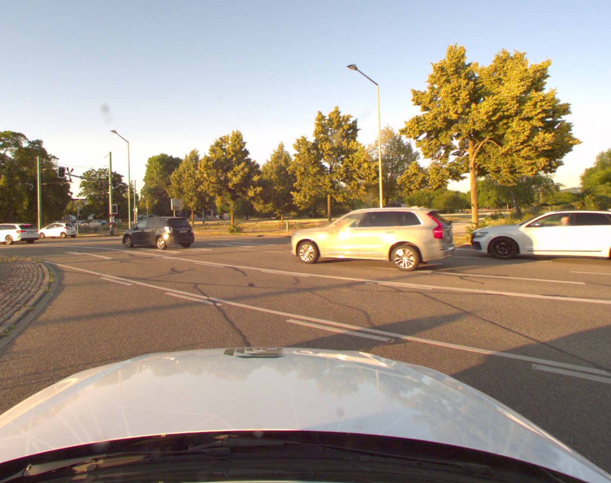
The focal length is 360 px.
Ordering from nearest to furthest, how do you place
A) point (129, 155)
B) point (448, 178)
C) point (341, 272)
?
point (341, 272) < point (448, 178) < point (129, 155)

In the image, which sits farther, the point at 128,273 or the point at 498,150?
the point at 498,150

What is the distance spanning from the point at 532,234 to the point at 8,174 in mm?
47690

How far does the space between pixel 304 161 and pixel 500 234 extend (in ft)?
46.3

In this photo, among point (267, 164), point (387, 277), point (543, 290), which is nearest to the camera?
point (543, 290)

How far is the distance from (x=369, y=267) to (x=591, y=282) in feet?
15.6

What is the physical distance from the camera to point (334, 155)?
25335 millimetres

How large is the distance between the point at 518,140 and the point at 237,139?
22.1m

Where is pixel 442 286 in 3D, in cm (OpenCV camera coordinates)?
(282, 90, 833)

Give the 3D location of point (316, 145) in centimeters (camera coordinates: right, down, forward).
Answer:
(64, -683, 2592)

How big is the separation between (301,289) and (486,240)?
892 cm

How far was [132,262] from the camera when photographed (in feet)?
38.3

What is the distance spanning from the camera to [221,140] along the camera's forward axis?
32.8 m

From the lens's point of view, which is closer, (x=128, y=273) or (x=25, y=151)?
(x=128, y=273)

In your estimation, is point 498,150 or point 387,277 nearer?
point 387,277

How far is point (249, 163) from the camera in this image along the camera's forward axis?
108 ft

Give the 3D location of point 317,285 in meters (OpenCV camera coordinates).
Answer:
(0.20, 0.94, 8.14)

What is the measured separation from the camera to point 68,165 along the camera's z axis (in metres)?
28.8

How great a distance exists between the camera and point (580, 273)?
10469mm

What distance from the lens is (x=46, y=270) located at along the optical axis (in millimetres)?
9557

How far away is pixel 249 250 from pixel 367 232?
7079mm

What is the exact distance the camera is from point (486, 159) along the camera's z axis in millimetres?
19819

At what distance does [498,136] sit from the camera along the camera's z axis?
1922cm
